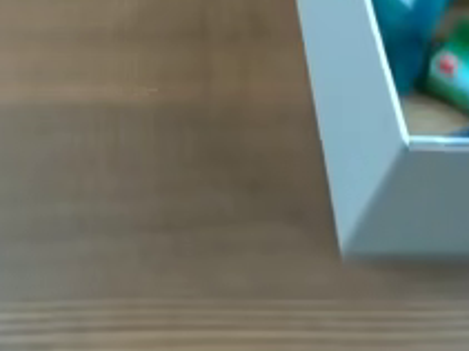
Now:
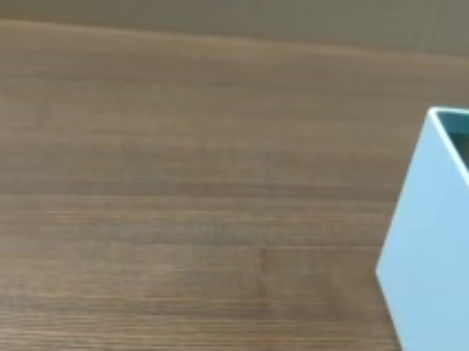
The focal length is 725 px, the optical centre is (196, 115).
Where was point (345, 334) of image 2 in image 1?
[265, 47]
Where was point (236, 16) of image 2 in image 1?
out of view
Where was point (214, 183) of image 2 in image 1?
out of view
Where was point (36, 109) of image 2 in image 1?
out of view
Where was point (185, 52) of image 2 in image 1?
out of view
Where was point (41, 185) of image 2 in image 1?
out of view
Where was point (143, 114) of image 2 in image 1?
out of view
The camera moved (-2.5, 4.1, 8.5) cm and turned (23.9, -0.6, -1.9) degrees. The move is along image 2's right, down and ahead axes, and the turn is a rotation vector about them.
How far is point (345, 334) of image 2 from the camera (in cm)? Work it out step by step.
Same point in image 1: (265, 47)
Lens distortion: small
Without the rotation = (265, 47) rotated by (-23.9, 0.6, 1.9) degrees = (274, 361)
Shift in x = 274 − 345 = -71 px
Pixels from centre = 274 − 196 = 78 px
Depth = (focal length × move right − pixels from centre × move ahead) ÷ shift = (725 × (-2.5) − 78 × 8.5) ÷ (-71) = (-1812.5 − 663) ÷ (-71) = -2475.5 ÷ (-71) = 34.9 cm
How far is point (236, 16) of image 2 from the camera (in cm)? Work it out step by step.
Same point in image 1: out of view, so can't triangulate
Depth ≈ 61.9 cm
